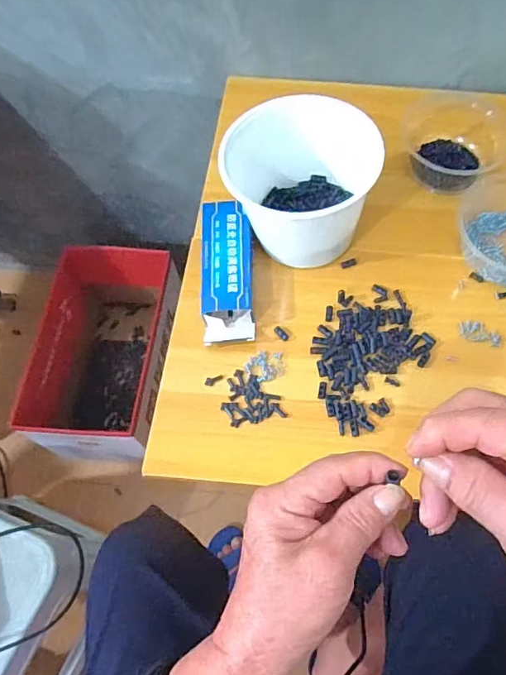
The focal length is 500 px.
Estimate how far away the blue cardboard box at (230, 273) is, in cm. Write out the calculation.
Edge pixels: (224, 201), (228, 342)
Physical size ~ 16.3 cm
Size in pixels = sqrt((228 - 224)**2 + (342 - 201)**2) = 141 px
Distance = focal length * physical size / size in pixels = 500 * 16.3 / 141 = 57.8 cm
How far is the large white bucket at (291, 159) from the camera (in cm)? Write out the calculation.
Edge pixels: (301, 94), (301, 269)
Physical size ~ 19.8 cm
Size in pixels = 269 - 94 = 175 px
Distance = focal length * physical size / size in pixels = 500 * 19.8 / 175 = 56.6 cm
